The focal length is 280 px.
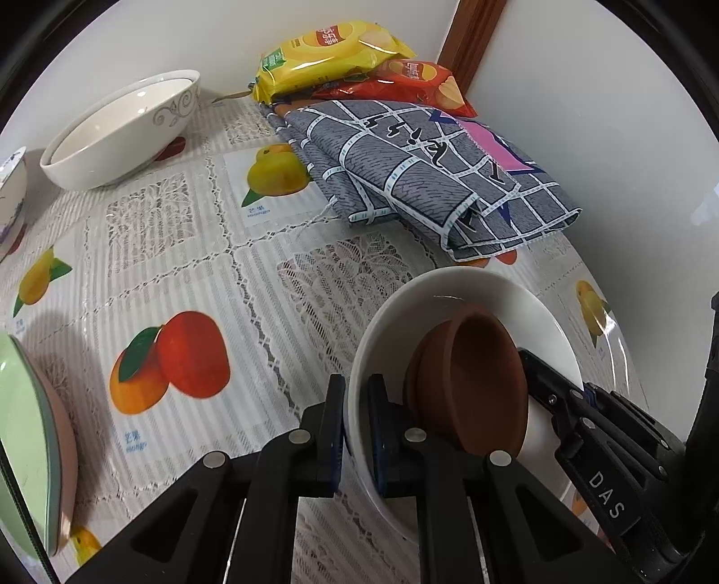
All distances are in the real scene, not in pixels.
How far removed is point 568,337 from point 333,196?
0.233 metres

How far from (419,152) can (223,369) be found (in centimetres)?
22.1

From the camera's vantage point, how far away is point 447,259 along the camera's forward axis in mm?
188

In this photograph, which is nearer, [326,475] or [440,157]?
[326,475]

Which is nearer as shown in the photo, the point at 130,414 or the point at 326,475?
the point at 326,475

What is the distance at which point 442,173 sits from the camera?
0.138 metres

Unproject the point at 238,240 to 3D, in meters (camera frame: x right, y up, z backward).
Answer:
(-0.077, 0.048, -0.169)

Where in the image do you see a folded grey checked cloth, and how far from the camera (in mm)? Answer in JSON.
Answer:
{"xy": [432, 175], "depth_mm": 136}

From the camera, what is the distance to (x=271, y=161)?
0.662 feet

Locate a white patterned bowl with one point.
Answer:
(122,130)

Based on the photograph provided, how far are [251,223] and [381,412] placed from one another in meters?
0.153

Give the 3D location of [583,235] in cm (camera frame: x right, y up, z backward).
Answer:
(37.5, 12.7, -32.4)

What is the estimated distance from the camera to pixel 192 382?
0.127 metres

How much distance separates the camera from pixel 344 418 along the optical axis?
0.283ft

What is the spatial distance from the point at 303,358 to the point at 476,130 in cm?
29.1

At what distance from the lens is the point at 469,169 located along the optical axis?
21.8 cm

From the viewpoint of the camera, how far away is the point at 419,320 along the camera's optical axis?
12.0cm

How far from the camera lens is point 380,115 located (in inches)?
7.98
